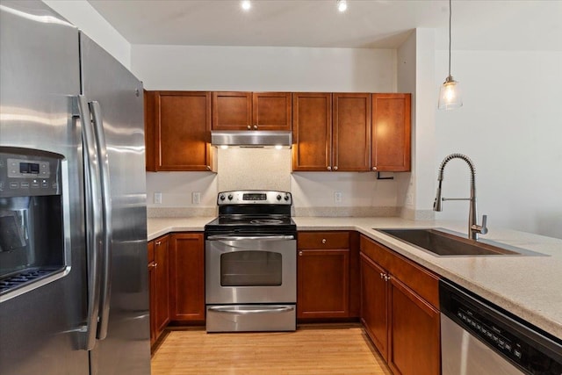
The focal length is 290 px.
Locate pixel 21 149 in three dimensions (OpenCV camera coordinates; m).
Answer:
(-0.65, -0.09, 0.71)

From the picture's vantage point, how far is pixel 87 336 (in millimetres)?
912

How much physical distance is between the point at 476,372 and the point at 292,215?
2.15 m

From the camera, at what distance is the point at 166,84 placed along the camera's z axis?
297 centimetres

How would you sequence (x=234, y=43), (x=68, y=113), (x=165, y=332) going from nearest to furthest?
(x=68, y=113) < (x=165, y=332) < (x=234, y=43)

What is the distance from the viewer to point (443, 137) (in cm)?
303

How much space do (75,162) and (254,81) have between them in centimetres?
238

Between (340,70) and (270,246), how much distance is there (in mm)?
1971

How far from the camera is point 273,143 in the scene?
102 inches

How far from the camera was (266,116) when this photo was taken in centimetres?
272

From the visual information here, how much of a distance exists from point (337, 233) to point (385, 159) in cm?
90

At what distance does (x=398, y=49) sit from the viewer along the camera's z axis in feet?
9.93

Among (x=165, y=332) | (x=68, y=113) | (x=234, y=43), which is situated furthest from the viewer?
(x=234, y=43)

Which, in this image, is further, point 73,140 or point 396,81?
point 396,81

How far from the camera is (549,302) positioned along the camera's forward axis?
0.84m

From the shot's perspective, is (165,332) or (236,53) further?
(236,53)

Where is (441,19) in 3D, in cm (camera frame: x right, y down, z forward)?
(140, -147, 251)

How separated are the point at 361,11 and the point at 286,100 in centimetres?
94

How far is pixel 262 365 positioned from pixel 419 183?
2056 millimetres

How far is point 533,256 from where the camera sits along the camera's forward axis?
1346 millimetres

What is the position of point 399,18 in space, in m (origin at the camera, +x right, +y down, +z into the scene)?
(1.03, -1.46, 2.49)

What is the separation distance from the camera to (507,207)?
10.1ft

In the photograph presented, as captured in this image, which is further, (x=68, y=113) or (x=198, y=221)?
(x=198, y=221)
